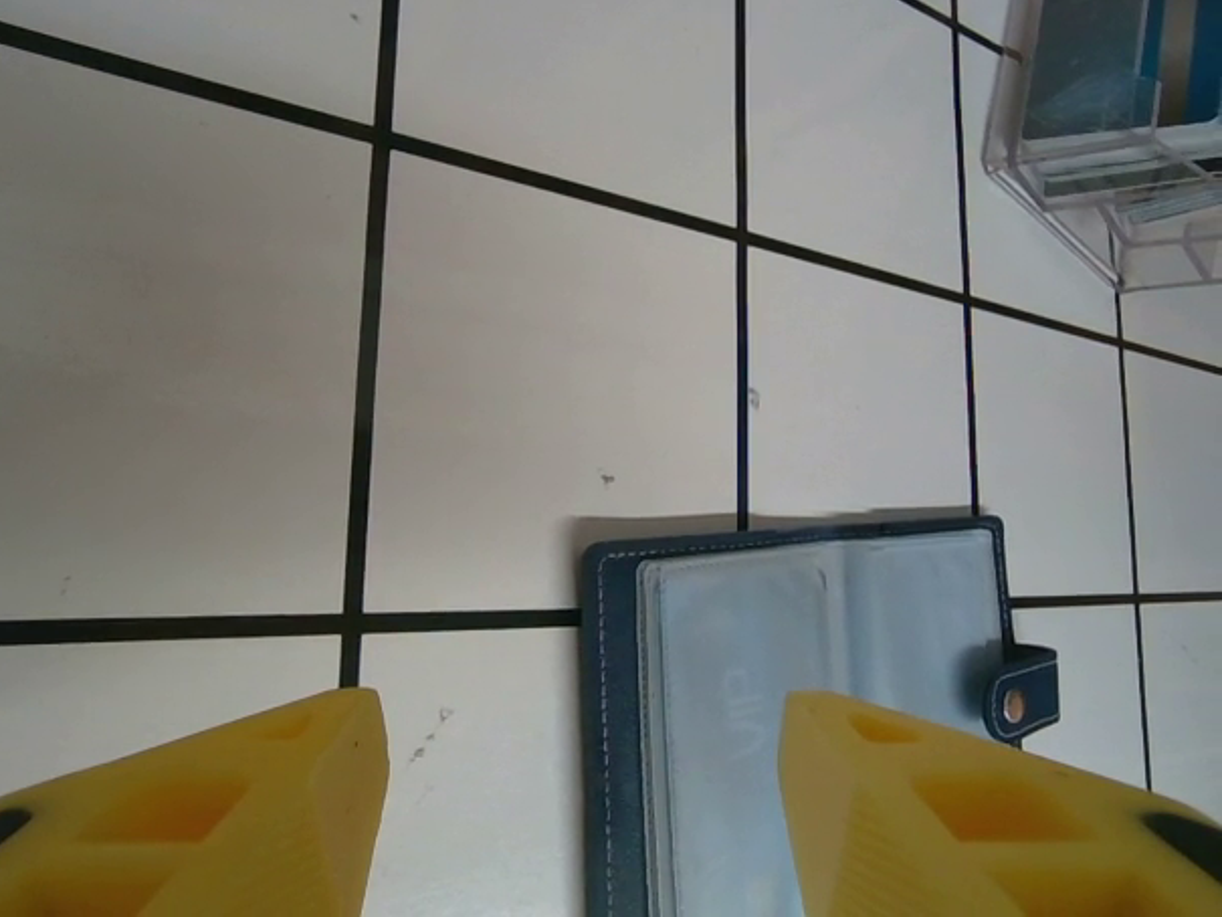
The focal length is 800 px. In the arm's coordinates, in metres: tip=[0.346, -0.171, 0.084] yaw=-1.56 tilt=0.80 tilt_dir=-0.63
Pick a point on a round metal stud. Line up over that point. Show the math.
Round metal stud: pixel (1016, 695)
Spot straight below the gripper: (380, 659)
Gap right in the image ≈ 0.185 m
Gap up in the image ≈ -0.020 m
Image right, in the arm's axes = (cos(yaw), sin(yaw)) = (cos(-1.56), sin(-1.56)) = (0.011, -1.000)
Image up, in the arm's axes = (-sin(yaw), cos(yaw)) = (1.000, 0.011)
Move = gap right · image right + gap up · image up = 0.185 · (0.011, -1.000) + (-0.020) · (1.000, 0.011) = (-0.018, -0.185) m
Target = tip + move = (0.346, -0.171) + (-0.018, -0.185) = (0.328, -0.356) m
Distance to move = √((-0.018)² + (-0.185)²) = 0.186 m
Already lined up (within 0.02 m)? 0.186 ≥ 0.02, so no
